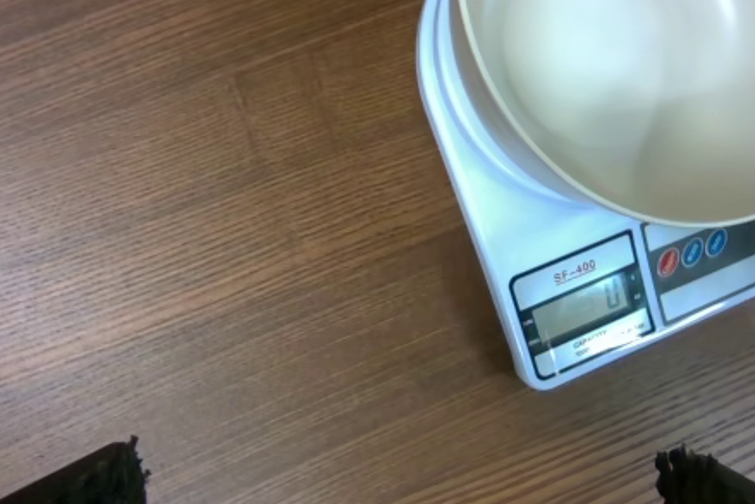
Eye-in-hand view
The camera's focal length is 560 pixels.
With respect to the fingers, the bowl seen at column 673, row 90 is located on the right.
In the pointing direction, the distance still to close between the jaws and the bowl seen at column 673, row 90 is 19 cm.
